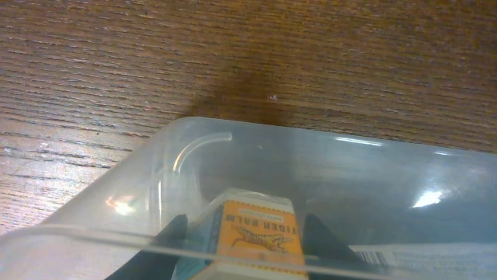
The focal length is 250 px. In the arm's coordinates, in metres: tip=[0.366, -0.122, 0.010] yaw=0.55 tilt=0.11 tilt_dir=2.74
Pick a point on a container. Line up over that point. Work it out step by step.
Container: pixel (392, 198)
Spot straight below the gripper: (250, 200)
Offset right in the image ≈ 0.061 m
Offset up in the image ≈ 0.004 m
Image right, in the arm's axes = (cos(yaw), sin(yaw)) = (cos(0.55), sin(0.55)) = (0.853, 0.523)
Image up, in the arm's axes = (-sin(yaw), cos(yaw)) = (-0.523, 0.853)
Move = offset right * image right + offset up * image up = 0.061 * (0.853, 0.523) + 0.004 * (-0.523, 0.853) = (0.050, 0.035) m
Target = tip + move = (0.366, -0.122) + (0.050, 0.035) = (0.416, -0.087) m
Length of the move = sqrt(0.050^2 + 0.035^2) = 0.061 m
Already lined up (within 0.02 m)? 0.061 >= 0.02, so no
